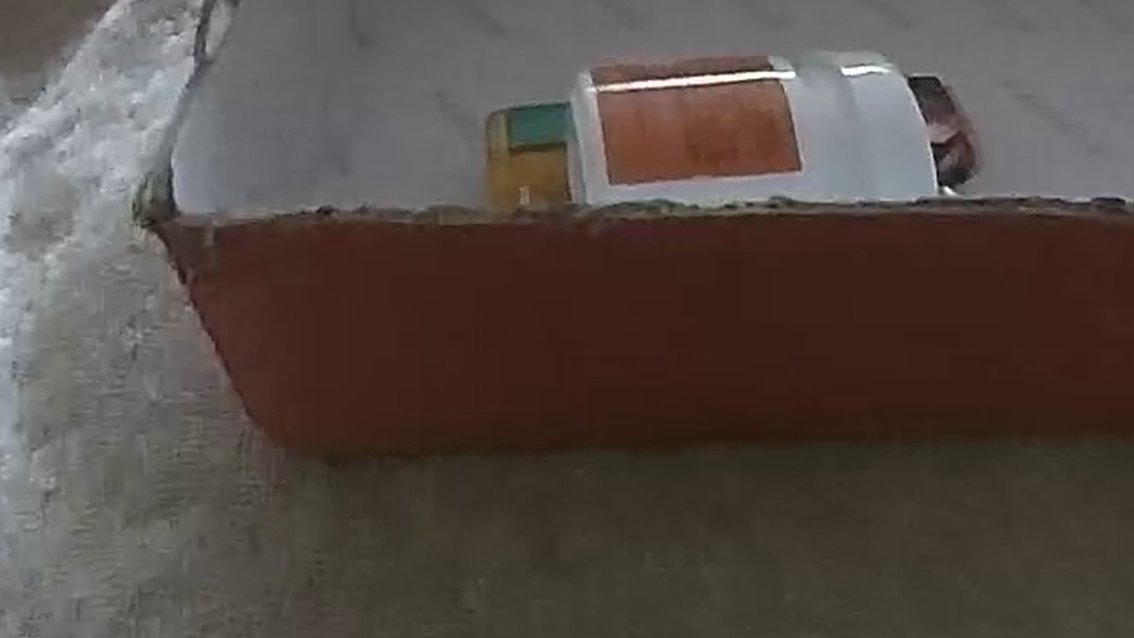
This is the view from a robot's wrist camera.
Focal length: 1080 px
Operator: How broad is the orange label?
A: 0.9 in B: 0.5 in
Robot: A
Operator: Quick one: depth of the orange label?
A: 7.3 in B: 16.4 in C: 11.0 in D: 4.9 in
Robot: D
